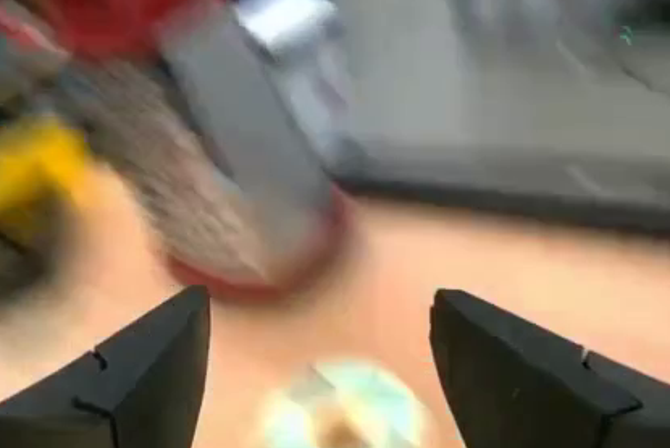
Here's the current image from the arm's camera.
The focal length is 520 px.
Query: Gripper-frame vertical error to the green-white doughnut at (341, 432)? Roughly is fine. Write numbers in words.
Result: Down one hundred sixteen millimetres.
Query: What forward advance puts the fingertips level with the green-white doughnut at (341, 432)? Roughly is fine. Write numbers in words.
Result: Eighty-nine millimetres.
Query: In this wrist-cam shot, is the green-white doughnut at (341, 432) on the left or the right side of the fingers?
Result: Right.
